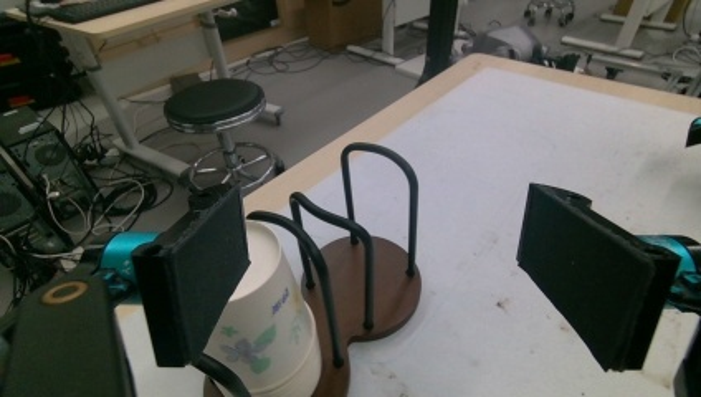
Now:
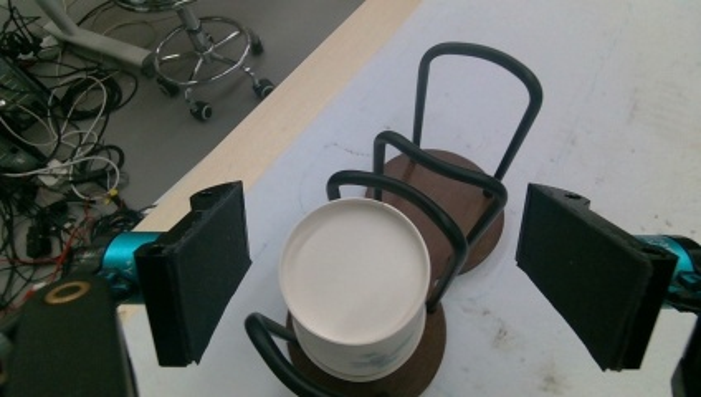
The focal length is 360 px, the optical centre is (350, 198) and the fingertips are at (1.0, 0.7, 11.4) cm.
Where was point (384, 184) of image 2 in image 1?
[286, 226]
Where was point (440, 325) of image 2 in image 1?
[344, 379]
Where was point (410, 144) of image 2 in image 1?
[313, 205]
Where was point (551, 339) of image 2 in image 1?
out of view
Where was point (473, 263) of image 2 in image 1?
[386, 330]
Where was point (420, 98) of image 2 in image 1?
[348, 187]
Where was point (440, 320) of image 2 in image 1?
[345, 375]
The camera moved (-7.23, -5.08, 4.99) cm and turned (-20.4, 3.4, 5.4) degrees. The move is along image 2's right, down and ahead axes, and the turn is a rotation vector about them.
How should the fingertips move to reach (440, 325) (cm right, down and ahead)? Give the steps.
Same point in image 1: (344, 379)
Lens distortion: small
Without the rotation = (344, 379) rotated by (20.4, -3.4, -5.4) degrees = (334, 239)
Shift in x = 334 - 440 = -106 px
Pixels from centre = 334 - 350 = -16 px
Depth = (focal length * move right - pixels from centre * move ahead) / shift = (360 * (-7.23) - (-16) * 4.99) / (-106) = (-2602.8 - (-79.84)) / (-106) = -2522.96 / (-106) = 23.8 cm
Right of the camera = (x - centre x) * depth / focal length = (440 - 350) * 23.8 / 360 = 6.0 cm
Down from the camera = (y - centre y) * depth / focal length = (325 - 198) * 23.8 / 360 = 8.4 cm
From the fingertips = (right, down, depth) - fingertips = (6.0, 8.4, 23.8) - (1.0, 0.7, 11.4) = (5.0, 7.7, 12.4) cm
Between the fingers? no
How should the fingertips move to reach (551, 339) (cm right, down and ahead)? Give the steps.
Same point in image 1: out of view, so can't triangulate
Depth by eye ≈ 23.9 cm
Right of the camera ≈ 13.5 cm
Down from the camera ≈ 9.5 cm
From the fingertips = (right, down, depth) - fingertips = (13.5, 9.5, 23.9) - (1.0, 0.7, 11.4) = (12.5, 8.8, 12.5) cm
Between the fingers? no
